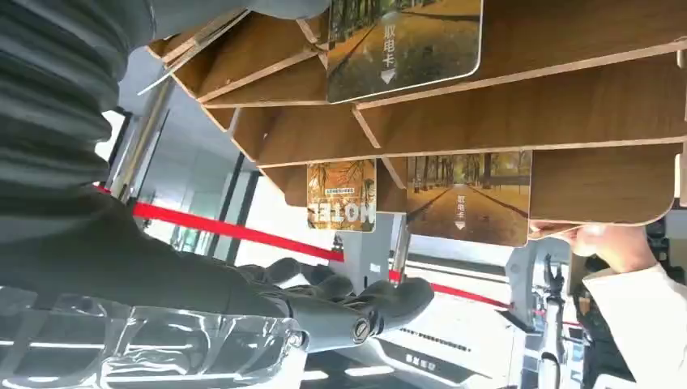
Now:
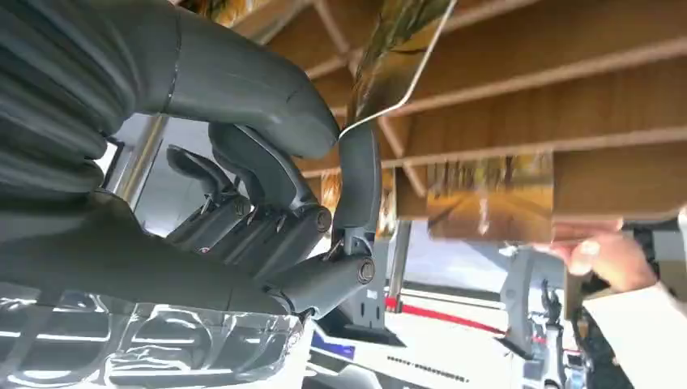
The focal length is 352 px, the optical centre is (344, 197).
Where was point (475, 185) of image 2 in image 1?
[454, 179]
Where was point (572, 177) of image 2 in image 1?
[549, 180]
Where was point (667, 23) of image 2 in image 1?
[646, 25]
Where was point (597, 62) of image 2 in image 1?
[572, 65]
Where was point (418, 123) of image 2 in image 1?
[397, 115]
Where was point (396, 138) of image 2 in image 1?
[373, 133]
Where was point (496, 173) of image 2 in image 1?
[474, 169]
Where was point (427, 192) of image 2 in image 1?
[407, 184]
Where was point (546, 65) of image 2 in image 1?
[520, 65]
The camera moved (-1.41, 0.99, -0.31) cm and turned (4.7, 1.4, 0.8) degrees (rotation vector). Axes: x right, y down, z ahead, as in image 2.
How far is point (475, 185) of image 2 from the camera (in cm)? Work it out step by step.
Match in image 1: (454, 179)
Lens distortion: small
Without the rotation = (454, 179) rotated by (-4.7, -1.4, -0.8) degrees = (444, 206)
Parallax in x = 444 - 475 = -31 px
Pixels from centre = 444 - 344 = 100 px
Depth = (focal length × move right - pixels from centre × move ahead) / parallax = (352 × (-1.41) - 100 × (-0.31)) / (-31) = (-496.32 - (-31)) / (-31) = -465.32 / (-31) = 15.0 cm
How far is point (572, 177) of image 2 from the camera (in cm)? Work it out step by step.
Match in image 1: (549, 180)
Lens distortion: small
Without the rotation = (549, 180) rotated by (-4.7, -1.4, -0.8) degrees = (537, 206)
Parallax in x = 537 - 572 = -35 px
Pixels from centre = 537 - 344 = 193 px
Depth = (focal length × move right - pixels from centre × move ahead) / parallax = (352 × (-1.41) - 193 × (-0.31)) / (-35) = (-496.32 - (-59.83)) / (-35) = -436.49 / (-35) = 12.5 cm
